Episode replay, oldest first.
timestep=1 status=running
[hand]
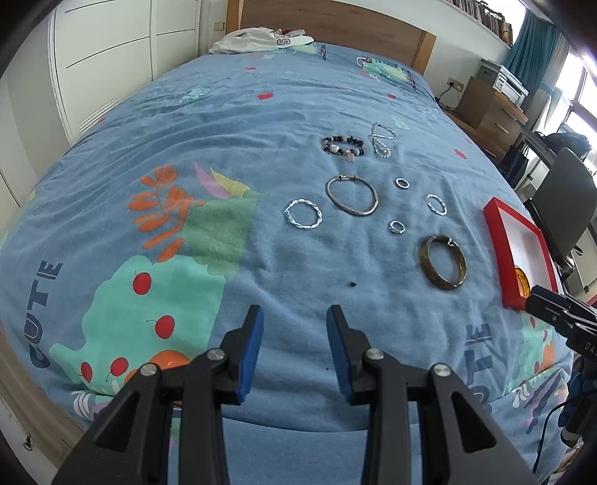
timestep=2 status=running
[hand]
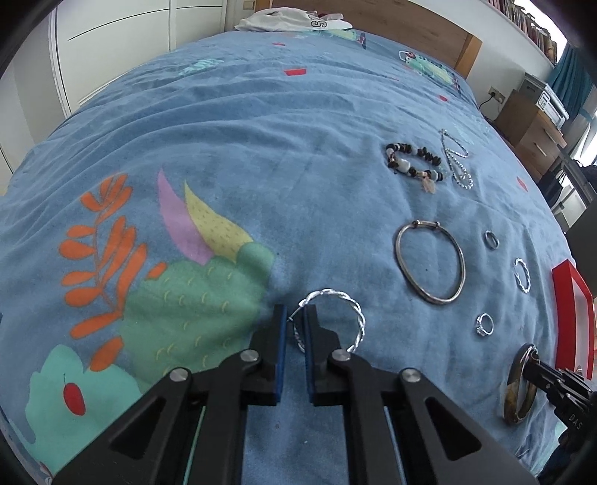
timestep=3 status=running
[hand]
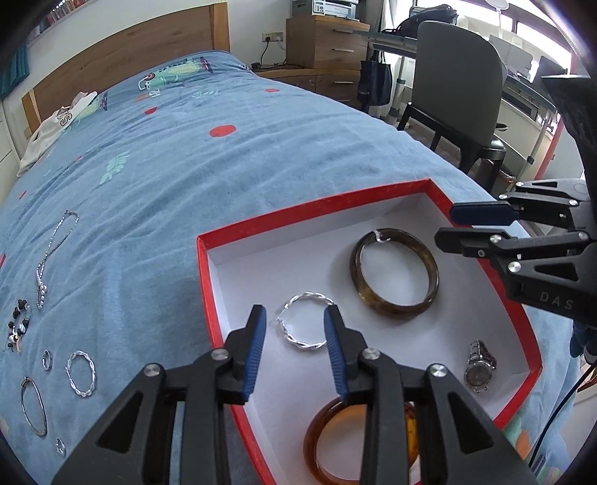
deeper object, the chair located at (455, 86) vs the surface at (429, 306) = chair located at (455, 86)
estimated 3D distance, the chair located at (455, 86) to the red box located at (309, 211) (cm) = 88.0
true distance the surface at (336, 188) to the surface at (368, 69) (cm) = 146.0
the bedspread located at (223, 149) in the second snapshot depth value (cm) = 16.2
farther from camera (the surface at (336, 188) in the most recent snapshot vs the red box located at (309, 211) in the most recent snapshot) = surface at (336, 188) in the most recent snapshot
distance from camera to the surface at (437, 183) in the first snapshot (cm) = 32.7
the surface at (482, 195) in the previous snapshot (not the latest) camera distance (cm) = 20.1
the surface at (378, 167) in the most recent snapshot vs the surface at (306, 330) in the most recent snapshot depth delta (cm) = 10.2
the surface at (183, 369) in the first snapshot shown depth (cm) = 7.1
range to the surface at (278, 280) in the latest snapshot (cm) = 16.3
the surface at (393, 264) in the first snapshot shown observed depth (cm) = 23.5
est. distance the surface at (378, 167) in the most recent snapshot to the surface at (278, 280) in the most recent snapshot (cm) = 18.2
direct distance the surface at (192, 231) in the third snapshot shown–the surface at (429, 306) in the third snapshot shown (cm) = 20.4
